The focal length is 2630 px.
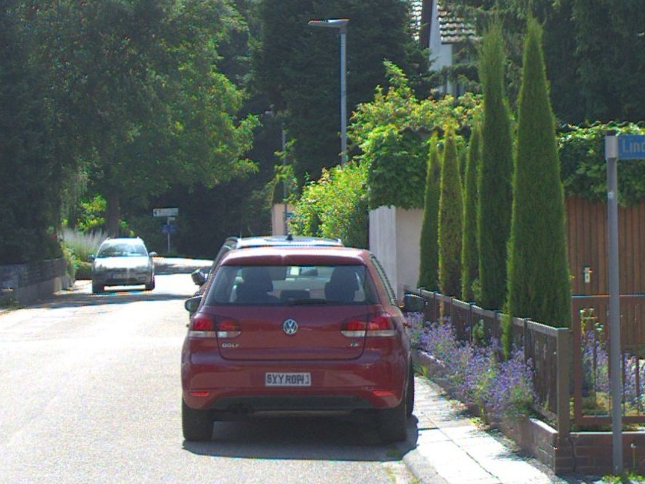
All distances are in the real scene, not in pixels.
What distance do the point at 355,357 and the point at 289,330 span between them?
53cm

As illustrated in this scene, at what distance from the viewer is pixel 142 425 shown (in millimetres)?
21772

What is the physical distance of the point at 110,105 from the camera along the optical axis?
226 feet

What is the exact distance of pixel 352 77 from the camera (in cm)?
6871

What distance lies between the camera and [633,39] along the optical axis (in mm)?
56100

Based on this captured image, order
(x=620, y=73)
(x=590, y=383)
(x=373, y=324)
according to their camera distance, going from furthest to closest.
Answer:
(x=620, y=73) > (x=373, y=324) > (x=590, y=383)

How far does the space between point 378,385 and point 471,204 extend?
6511 mm

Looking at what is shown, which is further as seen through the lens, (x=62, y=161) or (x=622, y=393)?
(x=62, y=161)

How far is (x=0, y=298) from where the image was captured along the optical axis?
49.4m

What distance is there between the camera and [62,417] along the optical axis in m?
22.7

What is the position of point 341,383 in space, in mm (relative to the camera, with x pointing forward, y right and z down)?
(19624, 144, 1050)

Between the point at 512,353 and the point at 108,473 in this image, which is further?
the point at 512,353

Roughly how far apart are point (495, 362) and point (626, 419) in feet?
11.7

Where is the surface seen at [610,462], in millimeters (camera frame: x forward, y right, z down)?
(16609, 1822, 1383)

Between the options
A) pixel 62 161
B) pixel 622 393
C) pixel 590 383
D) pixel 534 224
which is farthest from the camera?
pixel 62 161

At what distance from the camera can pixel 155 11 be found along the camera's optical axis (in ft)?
226

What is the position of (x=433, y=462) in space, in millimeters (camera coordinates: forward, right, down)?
(18431, 779, 1539)

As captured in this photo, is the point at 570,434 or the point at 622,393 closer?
the point at 570,434

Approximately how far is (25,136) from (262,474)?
159ft

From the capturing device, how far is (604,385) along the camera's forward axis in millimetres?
18205

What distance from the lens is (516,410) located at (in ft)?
60.6

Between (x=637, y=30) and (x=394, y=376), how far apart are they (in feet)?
123

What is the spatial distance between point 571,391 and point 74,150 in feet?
164
